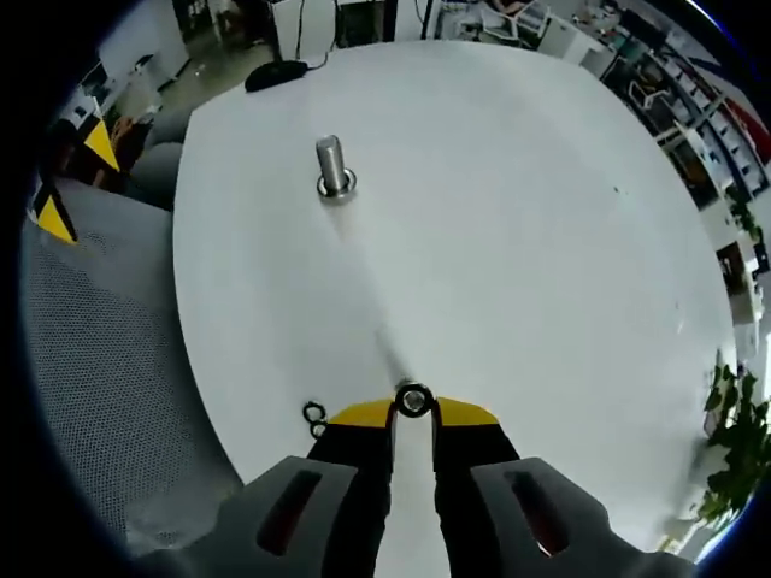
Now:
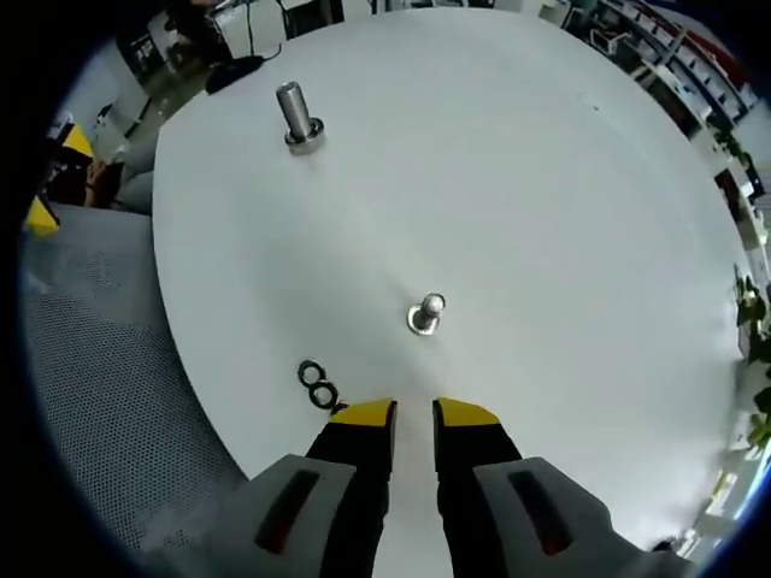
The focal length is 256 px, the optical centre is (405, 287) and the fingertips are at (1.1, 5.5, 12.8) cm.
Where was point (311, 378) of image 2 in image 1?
[313, 416]
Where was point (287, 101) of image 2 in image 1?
[326, 158]
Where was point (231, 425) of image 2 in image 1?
[235, 435]
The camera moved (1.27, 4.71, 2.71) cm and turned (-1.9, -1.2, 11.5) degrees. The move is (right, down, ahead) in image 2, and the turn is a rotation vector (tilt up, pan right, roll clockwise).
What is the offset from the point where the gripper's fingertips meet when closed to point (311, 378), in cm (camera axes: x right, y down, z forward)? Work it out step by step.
Match in image 1: (313, 416)
Lens distortion: too large to triangulate
Depth ≈ 14.5 cm
Right of the camera ≈ -5.9 cm
Down from the camera ≈ 5.7 cm
From the fingertips = (right, down, depth) − fingertips = (-5.9, 5.7, 14.5) − (1.1, 5.5, 12.8) = (-7.0, 0.2, 1.7) cm
If I closed now, would that point be between the fingertips? no
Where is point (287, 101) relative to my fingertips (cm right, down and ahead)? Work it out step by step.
Match in image 1: (326, 158)
Lens distortion: too large to triangulate
Depth ≈ 13.5 cm
Right of the camera ≈ -8.7 cm
Down from the camera ≈ -13.6 cm
From the fingertips = (right, down, depth) − fingertips = (-8.7, -13.6, 13.5) − (1.1, 5.5, 12.8) = (-9.8, -19.1, 0.7) cm
If I closed now, would that point be between the fingertips? no
